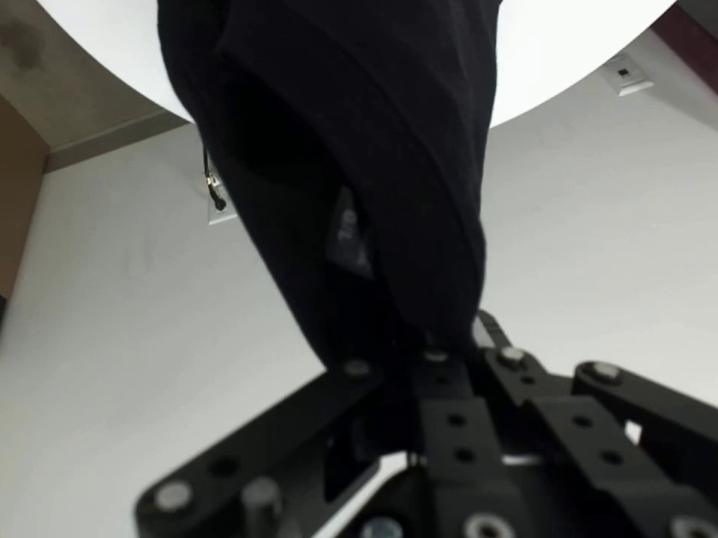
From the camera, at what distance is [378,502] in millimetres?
90

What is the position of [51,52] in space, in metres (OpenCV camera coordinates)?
(-0.839, -0.591, 1.464)

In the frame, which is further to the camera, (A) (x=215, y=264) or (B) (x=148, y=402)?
(A) (x=215, y=264)

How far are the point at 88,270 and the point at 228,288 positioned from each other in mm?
412

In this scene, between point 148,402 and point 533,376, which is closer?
point 533,376

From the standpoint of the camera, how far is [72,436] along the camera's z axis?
1.05 metres

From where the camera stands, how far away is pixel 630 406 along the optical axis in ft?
0.38

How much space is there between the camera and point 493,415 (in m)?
0.12

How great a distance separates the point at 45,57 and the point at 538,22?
4.388ft

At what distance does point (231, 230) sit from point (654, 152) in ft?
2.87

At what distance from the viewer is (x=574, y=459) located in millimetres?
90

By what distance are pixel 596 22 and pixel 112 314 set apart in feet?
3.51

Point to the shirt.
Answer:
[375,149]

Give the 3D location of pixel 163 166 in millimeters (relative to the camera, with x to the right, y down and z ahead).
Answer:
(-531, -279, 1469)

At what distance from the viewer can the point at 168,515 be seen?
0.263ft

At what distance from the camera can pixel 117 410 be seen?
3.455 feet

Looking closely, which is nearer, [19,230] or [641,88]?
[641,88]

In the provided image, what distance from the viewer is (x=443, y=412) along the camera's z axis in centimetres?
10.2
